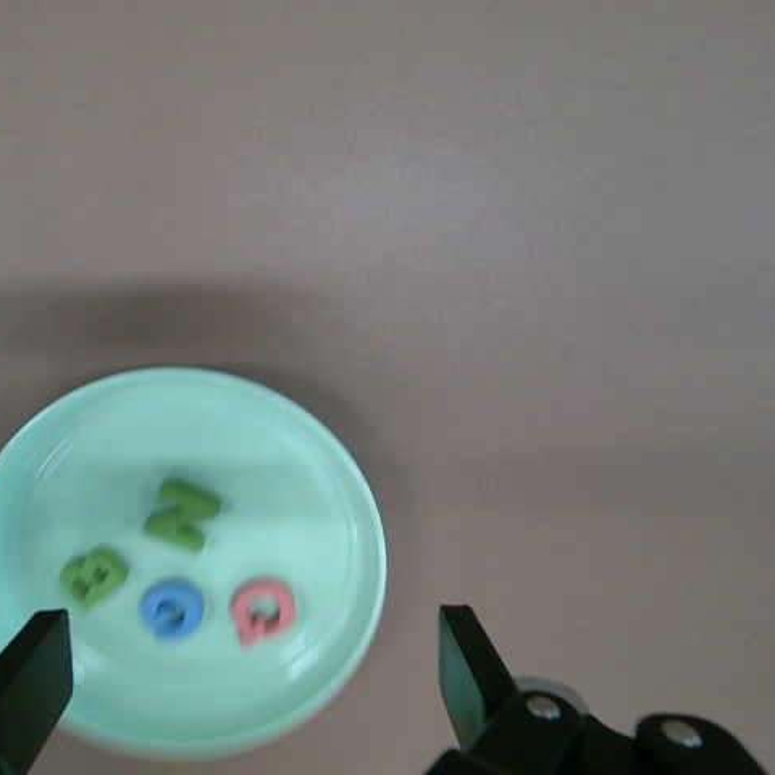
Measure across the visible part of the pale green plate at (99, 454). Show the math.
Physical size ≈ 19.8 cm
Edges: (34, 418), (323, 706)
Size in pixels = √((323 − 34)² + (706 − 418)²) = 408 px
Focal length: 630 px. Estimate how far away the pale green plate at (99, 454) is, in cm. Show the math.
Depth = focal length × physical size / size in pixels = 630 × 19.8 / 408 = 30.6 cm
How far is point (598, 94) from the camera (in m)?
0.281
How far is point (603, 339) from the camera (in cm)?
30.4
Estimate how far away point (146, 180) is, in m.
0.284
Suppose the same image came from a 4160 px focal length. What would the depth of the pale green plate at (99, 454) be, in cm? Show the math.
Depth = focal length × physical size / size in pixels = 4160 × 19.8 / 408 = 201.9 cm
